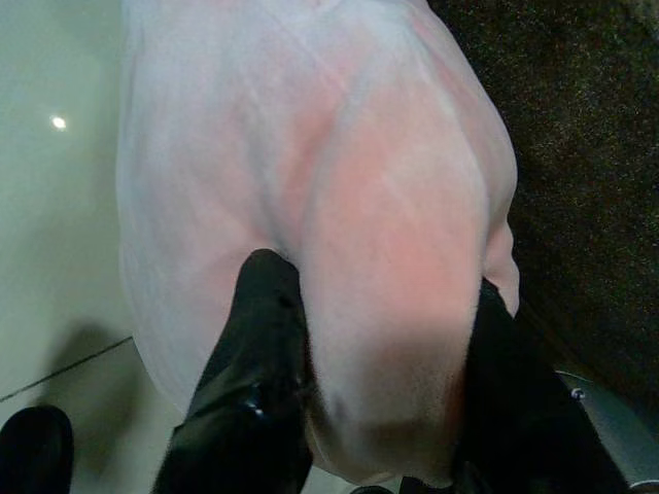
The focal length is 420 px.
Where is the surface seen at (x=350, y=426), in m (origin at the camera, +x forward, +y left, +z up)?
(0.063, -0.003, -0.027)

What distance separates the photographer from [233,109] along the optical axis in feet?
0.31

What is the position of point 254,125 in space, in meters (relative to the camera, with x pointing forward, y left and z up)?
(0.089, 0.016, 0.025)

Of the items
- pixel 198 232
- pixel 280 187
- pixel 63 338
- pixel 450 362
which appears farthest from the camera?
pixel 63 338

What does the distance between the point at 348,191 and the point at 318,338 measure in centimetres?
2.2

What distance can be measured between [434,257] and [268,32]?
0.207 feet

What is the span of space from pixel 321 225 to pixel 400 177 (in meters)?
0.01

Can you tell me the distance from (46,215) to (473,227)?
0.56 metres

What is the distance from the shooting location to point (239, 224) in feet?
0.32

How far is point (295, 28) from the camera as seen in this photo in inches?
3.39

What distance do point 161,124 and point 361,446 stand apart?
10.0cm

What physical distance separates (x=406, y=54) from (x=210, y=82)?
50 millimetres

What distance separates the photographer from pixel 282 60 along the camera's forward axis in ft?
0.28

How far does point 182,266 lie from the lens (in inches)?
4.56

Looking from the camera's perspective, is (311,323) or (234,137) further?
(234,137)

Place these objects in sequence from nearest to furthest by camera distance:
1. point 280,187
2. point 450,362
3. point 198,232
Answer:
point 450,362, point 280,187, point 198,232

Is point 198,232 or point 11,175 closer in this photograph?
point 198,232

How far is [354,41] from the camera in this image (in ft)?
0.26

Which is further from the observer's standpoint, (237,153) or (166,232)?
(166,232)

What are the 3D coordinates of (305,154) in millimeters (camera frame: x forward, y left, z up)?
(77, 5, 17)

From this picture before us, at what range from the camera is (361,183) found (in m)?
0.06

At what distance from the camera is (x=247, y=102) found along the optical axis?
0.09m

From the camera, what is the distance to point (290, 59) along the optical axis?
8.4 cm
